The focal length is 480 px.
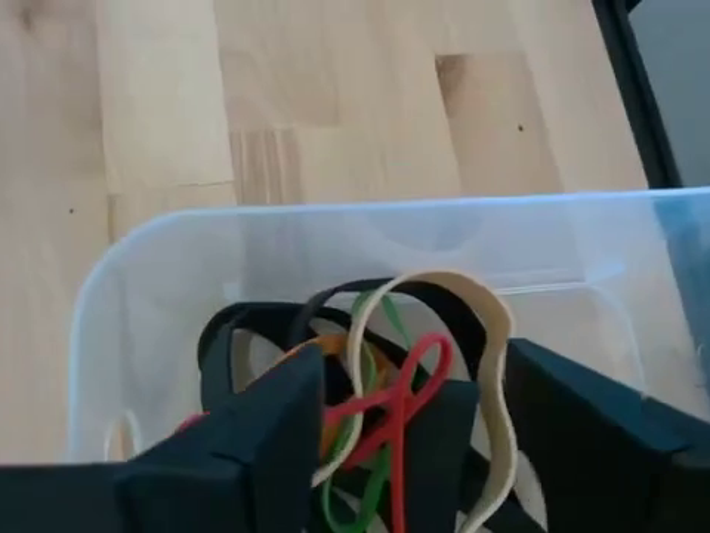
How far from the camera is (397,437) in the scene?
13.6cm

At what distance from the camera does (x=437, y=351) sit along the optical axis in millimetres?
155

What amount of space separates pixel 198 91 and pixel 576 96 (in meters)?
0.173

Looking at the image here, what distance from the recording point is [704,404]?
7.82 inches

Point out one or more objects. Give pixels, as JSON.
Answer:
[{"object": "bin", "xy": [379, 239]}]

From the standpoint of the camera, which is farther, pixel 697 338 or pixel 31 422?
pixel 697 338

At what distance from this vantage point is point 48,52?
7.70 inches

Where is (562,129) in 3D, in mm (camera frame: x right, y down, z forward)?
(97, -64, 221)

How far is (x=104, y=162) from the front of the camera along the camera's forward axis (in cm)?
18.8

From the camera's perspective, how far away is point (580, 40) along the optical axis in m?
0.236

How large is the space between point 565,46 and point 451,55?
0.200 ft

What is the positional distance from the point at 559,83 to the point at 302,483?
0.720 ft

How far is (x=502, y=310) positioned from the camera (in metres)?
0.157

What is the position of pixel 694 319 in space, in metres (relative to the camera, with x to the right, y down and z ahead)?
(0.151, 0.023, 0.206)

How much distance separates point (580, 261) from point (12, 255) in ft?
0.732

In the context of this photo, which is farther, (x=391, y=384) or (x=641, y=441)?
(x=391, y=384)

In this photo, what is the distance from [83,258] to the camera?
17.7 centimetres
